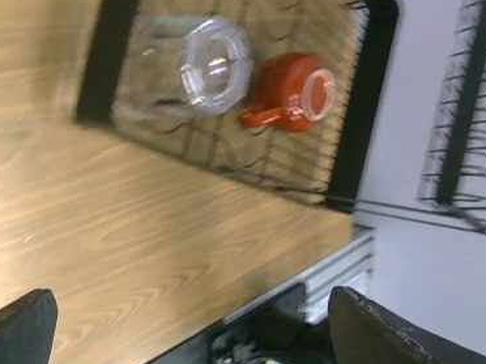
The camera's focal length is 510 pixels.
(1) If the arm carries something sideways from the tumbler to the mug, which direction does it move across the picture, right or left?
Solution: Right.
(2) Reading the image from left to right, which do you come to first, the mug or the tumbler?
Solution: The tumbler.
